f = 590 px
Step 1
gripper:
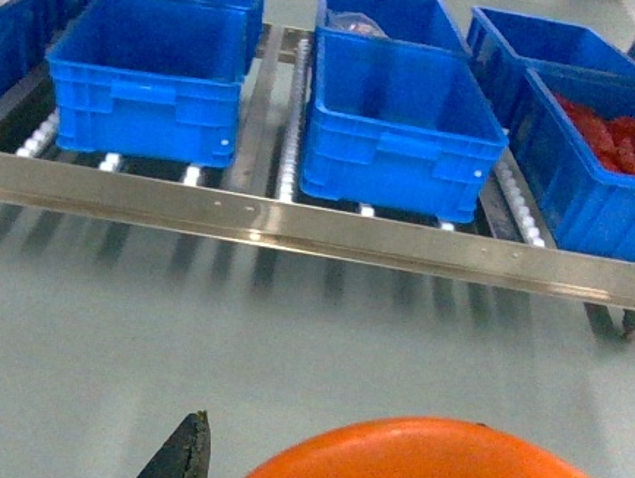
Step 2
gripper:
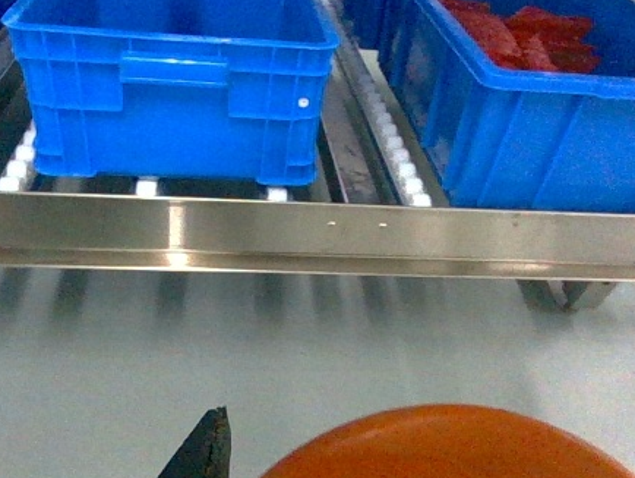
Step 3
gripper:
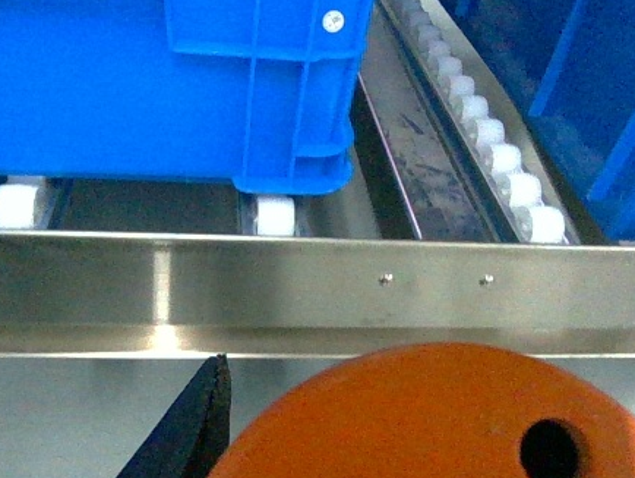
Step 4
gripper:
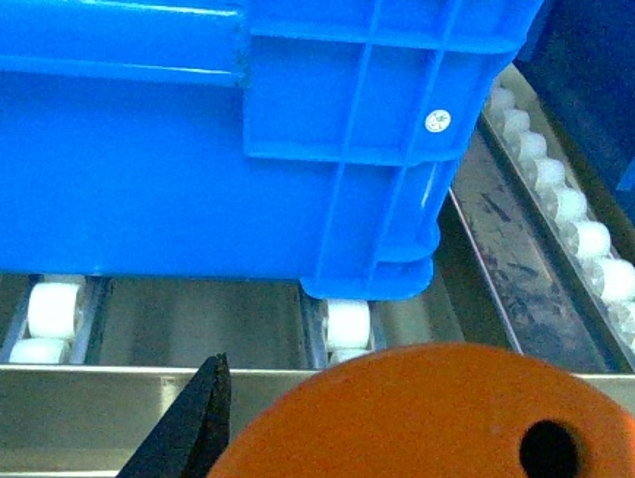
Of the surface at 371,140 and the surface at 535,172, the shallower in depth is the surface at 371,140.
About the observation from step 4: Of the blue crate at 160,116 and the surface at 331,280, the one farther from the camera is the surface at 331,280.
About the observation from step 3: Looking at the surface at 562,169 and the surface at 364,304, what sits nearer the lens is the surface at 364,304.
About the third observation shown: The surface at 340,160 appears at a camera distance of 13.2 inches.
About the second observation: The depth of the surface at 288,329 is 37.1 inches.
